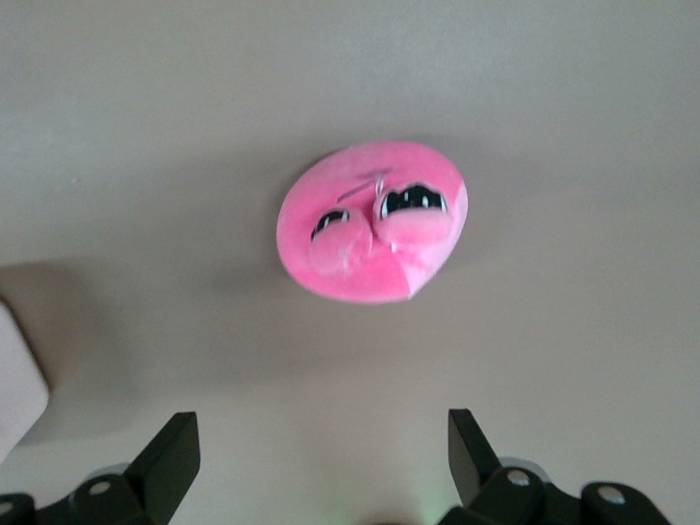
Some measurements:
From the camera, how far is the toy @ (372, 234)? Roughly is fine.
=> 321 mm
i need the depth for the spot at pixel (200, 300)
Roughly is fine.
=> 520 mm
Can you tell me whether the spot at pixel (125, 193) or the spot at pixel (432, 159) is closer to the camera?
=> the spot at pixel (432, 159)
Next: depth of the spot at pixel (462, 203) minus depth of the spot at pixel (102, 482). Roughly is fine.
=> 283 mm
I want to know how far the toy @ (372, 234) is from the spot at pixel (77, 356). Roughly is fine.
=> 461 mm
Quick one: depth of the spot at pixel (77, 356)? Roughly is fine.
=> 548 mm
